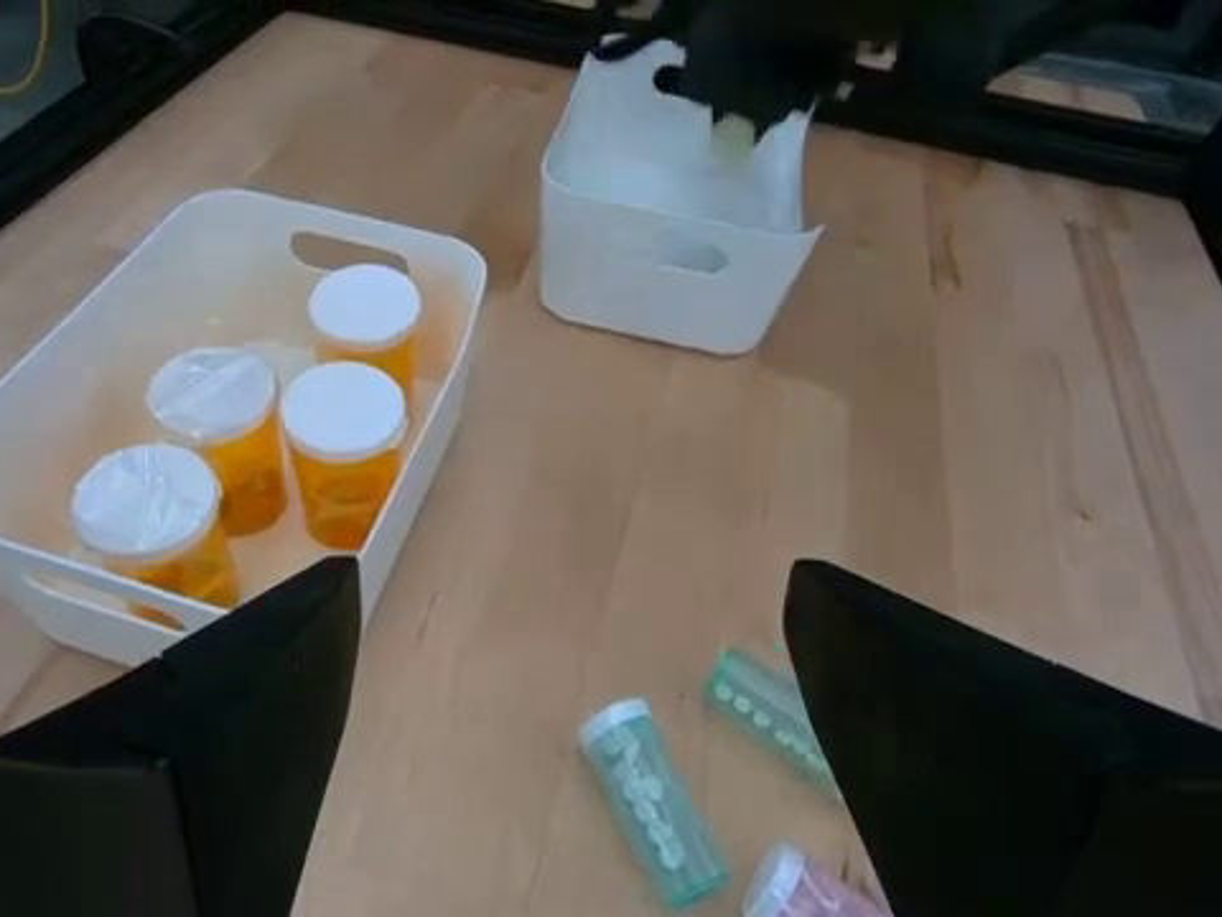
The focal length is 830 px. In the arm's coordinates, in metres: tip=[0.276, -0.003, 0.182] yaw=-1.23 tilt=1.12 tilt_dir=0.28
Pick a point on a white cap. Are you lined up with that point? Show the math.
White cap: at (367, 296)
Going straight down, the gripper lands: below the picture
Error right in the picture: about -0.050 m
Error up in the picture: about 0.221 m
Picture right, in the arm's axes = (cos(yaw), sin(yaw)) = (cos(-1.23), sin(-1.23)) = (0.334, -0.942)
Picture up, in the arm's axes = (-sin(yaw), cos(yaw)) = (0.942, 0.334)
Move = error right * picture right + error up * picture up = -0.050 * (0.334, -0.942) + 0.221 * (0.942, 0.334) = (0.191, 0.121) m
Goal = tip + move = (0.276, -0.003) + (0.191, 0.121) = (0.467, 0.118) m
Distance to move = sqrt(0.191^2 + 0.121^2) = 0.226 m
Lined up (within 0.02 m)? 0.226 >= 0.02, so no
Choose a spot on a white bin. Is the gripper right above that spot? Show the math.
White bin: at (210, 284)
Going straight down, the gripper lands: below the picture
Error right in the picture: about -0.125 m
Error up in the picture: about 0.259 m
Picture right, in the arm's axes = (cos(yaw), sin(yaw)) = (cos(-1.23), sin(-1.23)) = (0.334, -0.942)
Picture up, in the arm's axes = (-sin(yaw), cos(yaw)) = (0.942, 0.334)
Move = error right * picture right + error up * picture up = -0.125 * (0.334, -0.942) + 0.259 * (0.942, 0.334) = (0.202, 0.204) m
Goal = tip + move = (0.276, -0.003) + (0.202, 0.204) = (0.478, 0.201) m
Distance to move = sqrt(0.202^2 + 0.204^2) = 0.287 m
Lined up (within 0.02 m)? 0.287 >= 0.02, so no
